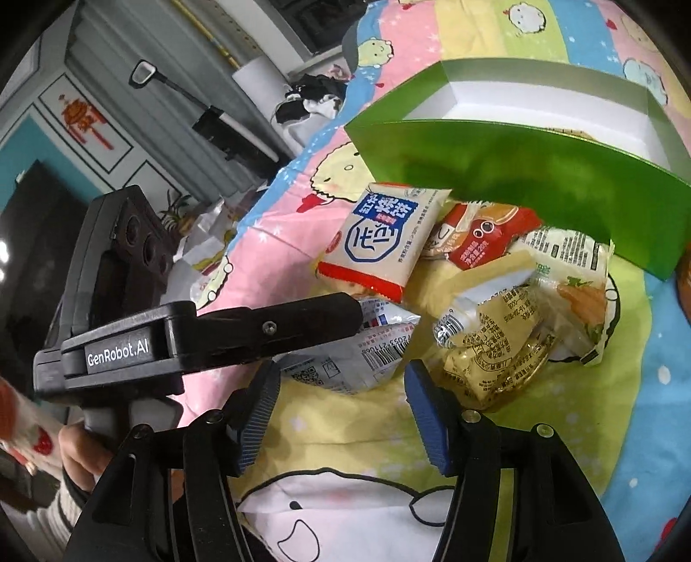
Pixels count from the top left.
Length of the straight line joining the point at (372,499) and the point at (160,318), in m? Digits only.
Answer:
0.12
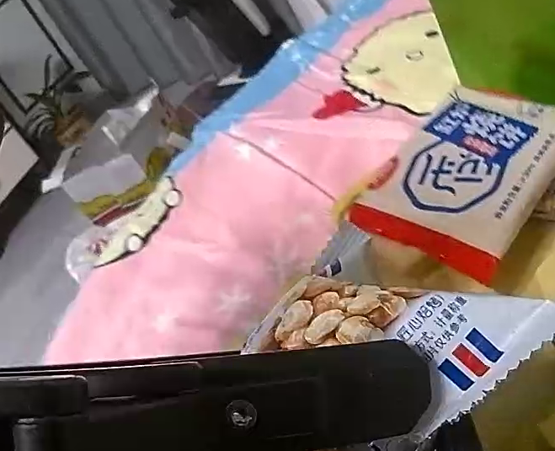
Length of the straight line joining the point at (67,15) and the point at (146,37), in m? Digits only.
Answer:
0.48
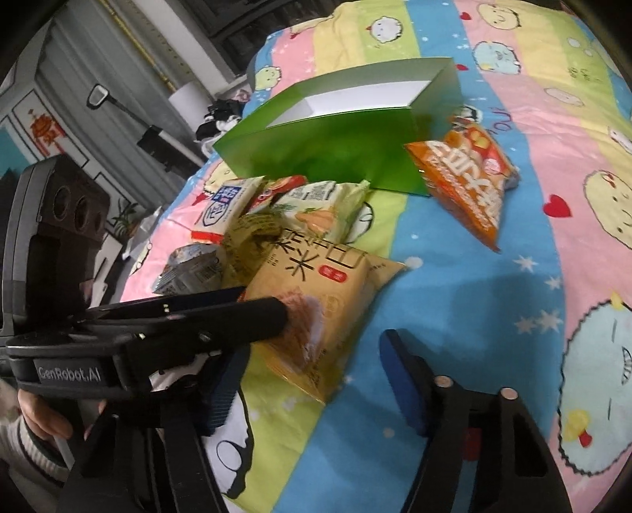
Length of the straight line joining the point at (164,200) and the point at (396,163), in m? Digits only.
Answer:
2.22
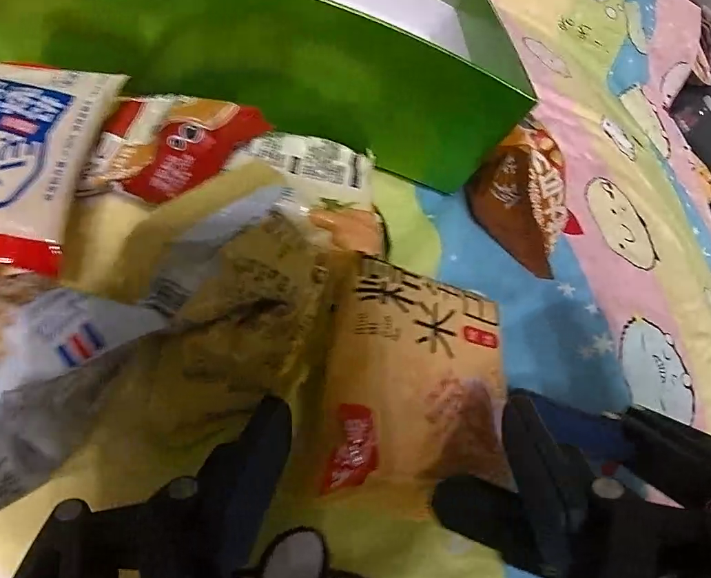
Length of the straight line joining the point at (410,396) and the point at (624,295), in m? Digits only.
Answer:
0.22
